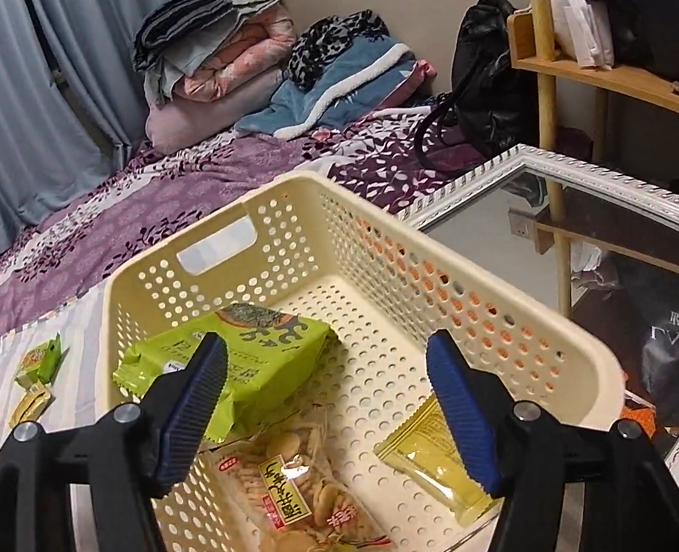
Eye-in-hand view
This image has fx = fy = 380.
Checking the point at (x=579, y=309) against the point at (x=162, y=393), the one with less depth is the point at (x=162, y=393).
From where the picture was taken, the point at (x=319, y=182) is about 28.1 centimeters away.
Along the camera's viewing axis, the point at (x=592, y=163) is 60.4 centimeters out.
Relative to the camera, the point at (x=226, y=505) sits at a depth of 19.8 centimeters.
The point at (x=450, y=512) has a depth from the camera of 16.9 centimeters.
The estimated distance from the point at (x=162, y=393) to the point at (x=319, y=182) is 22.4 centimeters.
distance from the point at (x=226, y=505) to the point at (x=450, y=512) is roughly 13.4 centimeters
From the point at (x=57, y=115) to the point at (x=579, y=309) it is 160.6 centimeters.
